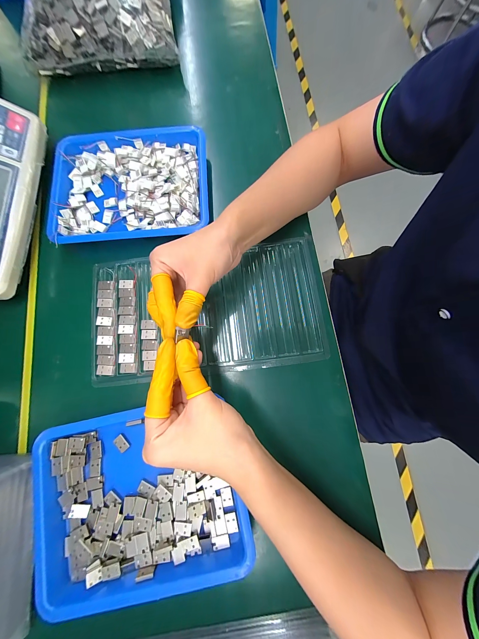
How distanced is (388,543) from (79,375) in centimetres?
143.2

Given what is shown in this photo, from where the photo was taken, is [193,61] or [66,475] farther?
[193,61]

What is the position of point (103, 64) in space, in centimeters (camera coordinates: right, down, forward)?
(-21.7, -40.8, 34.7)

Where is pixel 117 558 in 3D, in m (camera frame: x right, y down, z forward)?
(-0.124, 0.244, 0.222)

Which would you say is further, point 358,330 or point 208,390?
point 358,330

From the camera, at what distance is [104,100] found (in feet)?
1.296

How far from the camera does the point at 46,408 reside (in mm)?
262

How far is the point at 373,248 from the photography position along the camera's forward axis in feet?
3.445

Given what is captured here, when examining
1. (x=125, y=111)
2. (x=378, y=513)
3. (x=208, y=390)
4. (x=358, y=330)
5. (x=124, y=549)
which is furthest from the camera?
(x=378, y=513)

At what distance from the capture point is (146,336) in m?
0.274

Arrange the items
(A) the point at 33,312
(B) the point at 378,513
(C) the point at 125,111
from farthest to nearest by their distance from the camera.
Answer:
(B) the point at 378,513, (C) the point at 125,111, (A) the point at 33,312

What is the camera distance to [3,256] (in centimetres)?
27.1

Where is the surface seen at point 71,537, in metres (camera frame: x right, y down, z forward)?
(-0.177, 0.230, 0.229)

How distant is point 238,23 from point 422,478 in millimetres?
1472

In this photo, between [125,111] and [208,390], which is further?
[125,111]

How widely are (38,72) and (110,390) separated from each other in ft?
1.699

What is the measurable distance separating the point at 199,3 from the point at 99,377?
27.28 inches

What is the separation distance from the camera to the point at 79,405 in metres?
0.265

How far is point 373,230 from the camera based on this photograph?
100.7 cm

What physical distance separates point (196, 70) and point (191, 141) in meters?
0.166

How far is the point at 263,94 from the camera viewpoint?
35.9 centimetres

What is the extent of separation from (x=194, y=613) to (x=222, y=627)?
33 millimetres

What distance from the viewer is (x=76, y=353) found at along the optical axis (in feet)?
0.918
